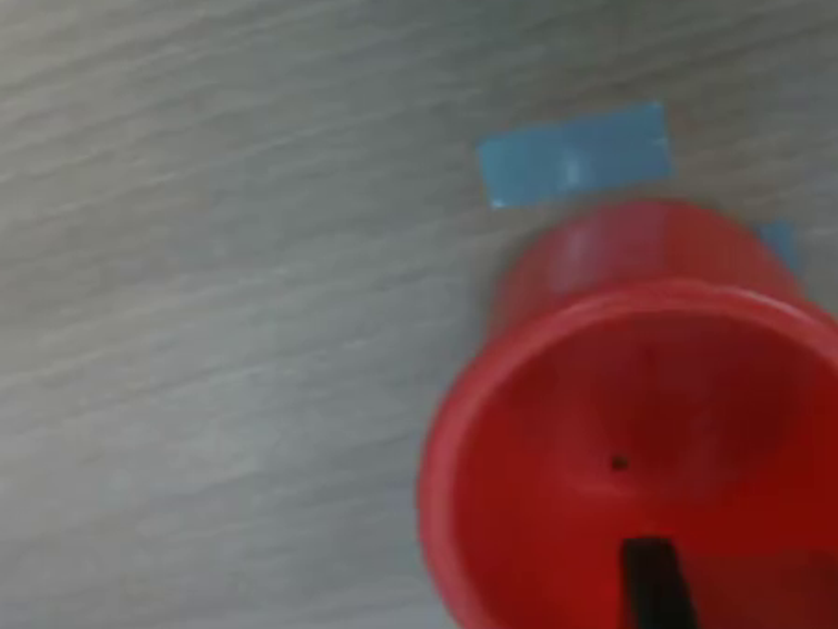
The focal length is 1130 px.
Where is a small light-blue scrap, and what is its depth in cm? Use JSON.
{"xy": [613, 148], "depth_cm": 26.2}
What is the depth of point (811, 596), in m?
0.156
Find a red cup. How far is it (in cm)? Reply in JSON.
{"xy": [659, 389], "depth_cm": 27.0}
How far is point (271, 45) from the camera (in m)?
0.256
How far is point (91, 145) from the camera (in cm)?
26.4
